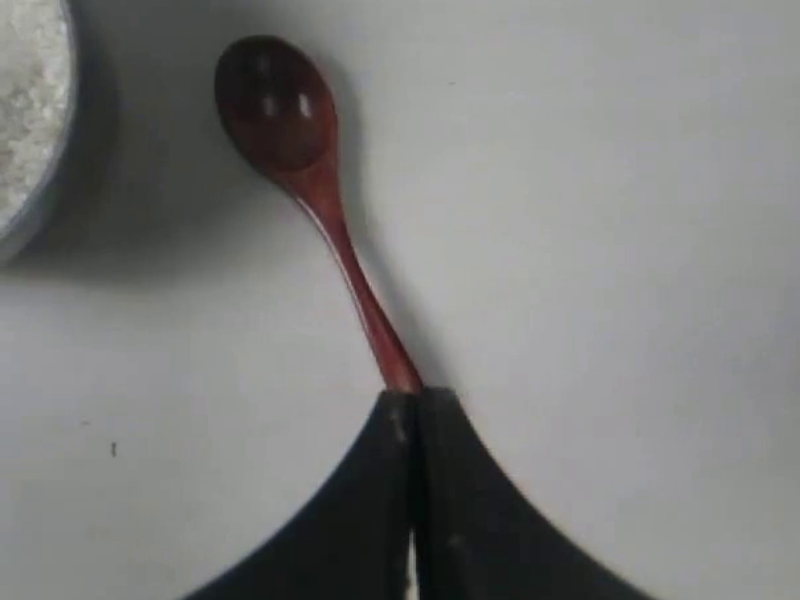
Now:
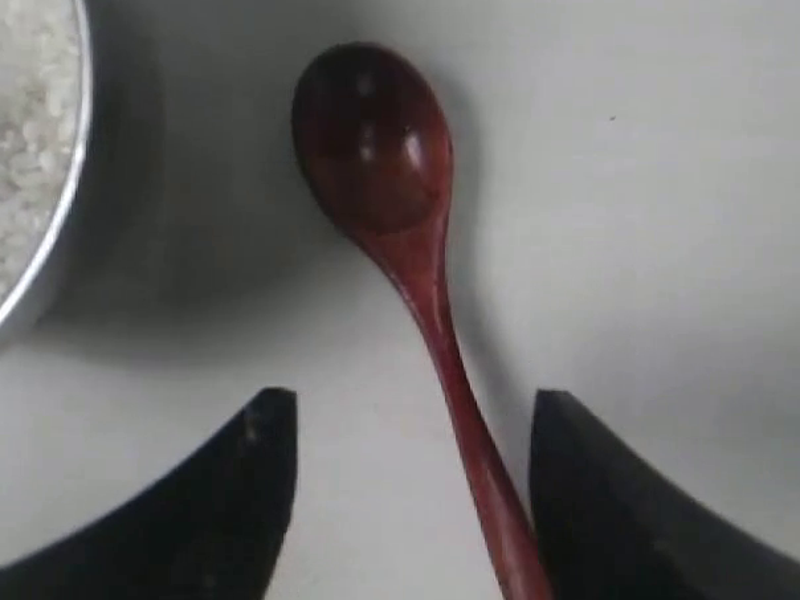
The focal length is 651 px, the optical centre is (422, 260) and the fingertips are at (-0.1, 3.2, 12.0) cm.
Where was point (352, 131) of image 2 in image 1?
[259, 99]
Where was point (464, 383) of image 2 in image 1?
[361, 277]
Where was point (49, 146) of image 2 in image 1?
[49, 103]
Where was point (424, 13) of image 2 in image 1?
[307, 14]
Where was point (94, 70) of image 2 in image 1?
[78, 51]
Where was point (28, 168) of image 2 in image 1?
[35, 118]
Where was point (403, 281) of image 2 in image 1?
[309, 204]
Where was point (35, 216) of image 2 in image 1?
[43, 148]
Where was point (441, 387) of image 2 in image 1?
[344, 280]
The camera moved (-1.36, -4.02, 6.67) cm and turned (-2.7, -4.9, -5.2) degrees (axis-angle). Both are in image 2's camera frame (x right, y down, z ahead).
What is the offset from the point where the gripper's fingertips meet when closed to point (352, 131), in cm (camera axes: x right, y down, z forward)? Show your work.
Match in image 1: (259, 99)
Lens distortion: small
Corrected for the turn = (259, 99) rotated by (2.7, 4.9, 5.2) degrees = (332, 57)
Parallax in y = 57 - 131 = -74 px
Pixels from centre = 57 - 260 = -203 px
Depth = (focal length × move down - pixels from centre × move ahead) / parallax = (651 × (-4.02) - (-203) × 6.67) / (-74) = (-2617.02 - (-1354.01)) / (-74) = -1263.01 / (-74) = 17.1 cm
Right of the camera = (x - centre x) × depth / focal length = (352 - 422) × 17.1 / 651 = -1.8 cm
Down from the camera = (y - centre y) × depth / focal length = (131 - 260) × 17.1 / 651 = -3.4 cm
Offset = (right, down, depth) - fingertips = (-1.8, -3.4, 17.1) - (-0.1, 3.2, 12.0) = (-1.7, -6.6, 5.1) cm
Between the fingers? no
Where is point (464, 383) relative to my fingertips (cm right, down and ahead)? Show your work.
Match in image 1: (361, 277)
Lens distortion: small
Corrected for the turn = (361, 277) rotated by (2.7, 4.9, 5.2) degrees = (417, 243)
Parallax in y = 243 - 383 = -140 px
Pixels from centre = 243 - 260 = -17 px
Depth = (focal length × move down - pixels from centre × move ahead) / parallax = (651 × (-4.02) - (-17) × 6.67) / (-140) = (-2617.02 - (-113.39)) / (-140) = -2503.63 / (-140) = 17.9 cm
Right of the camera = (x - centre x) × depth / focal length = (464 - 422) × 17.9 / 651 = 1.2 cm
Down from the camera = (y - centre y) × depth / focal length = (383 - 260) × 17.9 / 651 = 3.4 cm
Offset = (right, down, depth) - fingertips = (1.2, 3.4, 17.9) - (-0.1, 3.2, 12.0) = (1.3, 0.2, 5.9) cm
Between the fingers? no
